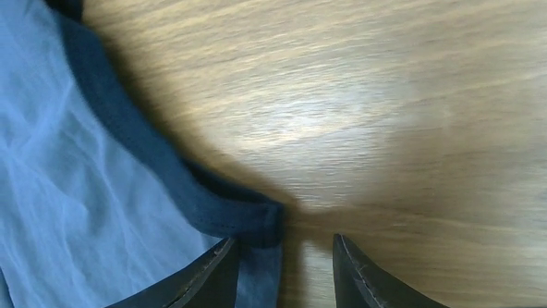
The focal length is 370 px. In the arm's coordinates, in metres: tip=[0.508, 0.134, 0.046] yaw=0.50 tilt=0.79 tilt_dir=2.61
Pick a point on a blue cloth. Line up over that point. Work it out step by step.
Blue cloth: at (107, 213)
Spot straight below the gripper: (297, 236)
Offset right in the image ≈ -0.106 m
Offset up in the image ≈ 0.001 m
Image right, in the arm's axes = (cos(yaw), sin(yaw)) = (cos(0.50), sin(0.50)) = (0.878, 0.479)
Image up, in the arm's axes = (-sin(yaw), cos(yaw)) = (-0.479, 0.878)
Move = offset right × image right + offset up × image up = -0.106 × (0.878, 0.479) + 0.001 × (-0.479, 0.878) = (-0.094, -0.050) m
New position = tip + move = (0.508, 0.134) + (-0.094, -0.050) = (0.414, 0.084) m
Distance to move = √((-0.094)² + (-0.050)²) = 0.106 m
Already lined up (within 0.02 m)? 0.106 ≥ 0.02, so no
